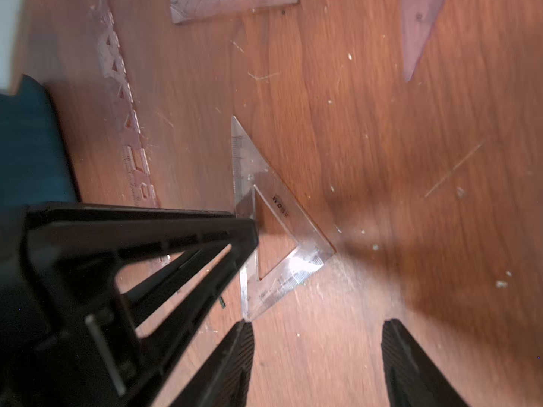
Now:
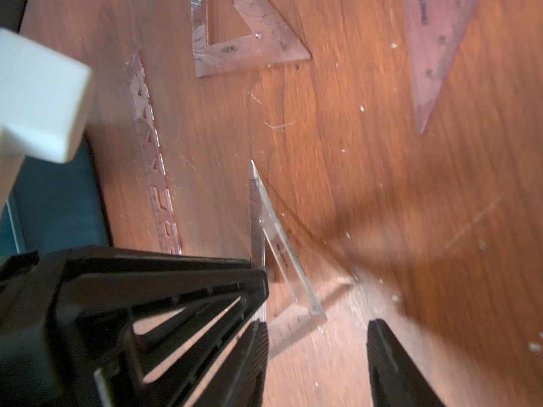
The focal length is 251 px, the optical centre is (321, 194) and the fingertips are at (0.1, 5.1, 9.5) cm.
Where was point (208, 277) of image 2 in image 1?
[195, 224]
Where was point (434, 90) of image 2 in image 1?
[423, 35]
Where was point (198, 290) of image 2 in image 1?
[187, 235]
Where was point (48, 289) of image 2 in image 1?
[13, 233]
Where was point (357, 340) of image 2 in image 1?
[339, 291]
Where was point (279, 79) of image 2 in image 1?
[264, 26]
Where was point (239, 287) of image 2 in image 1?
[229, 234]
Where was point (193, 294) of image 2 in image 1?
[182, 240]
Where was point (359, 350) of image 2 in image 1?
[340, 300]
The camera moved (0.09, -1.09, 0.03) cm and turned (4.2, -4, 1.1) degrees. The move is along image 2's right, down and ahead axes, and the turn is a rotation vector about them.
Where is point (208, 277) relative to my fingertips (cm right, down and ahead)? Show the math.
In image 1: (195, 224)
Lens distortion: small, but non-square pixels can throw off triangulation
Depth by eye ≈ 11.0 cm
Right of the camera ≈ -4.9 cm
Down from the camera ≈ 3.4 cm
From the fingertips = (right, down, depth) − fingertips = (-4.9, 3.4, 11.0) − (0.1, 5.1, 9.5) = (-5.0, -1.7, 1.5) cm
Between the fingers? no
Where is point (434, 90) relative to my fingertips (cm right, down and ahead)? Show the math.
In image 1: (423, 35)
Lens distortion: small, but non-square pixels can throw off triangulation
Depth by eye ≈ 8.4 cm
Right of the camera ≈ 3.8 cm
Down from the camera ≈ -3.2 cm
From the fingertips = (right, down, depth) − fingertips = (3.8, -3.2, 8.4) − (0.1, 5.1, 9.5) = (3.7, -8.3, -1.1) cm
Between the fingers? no
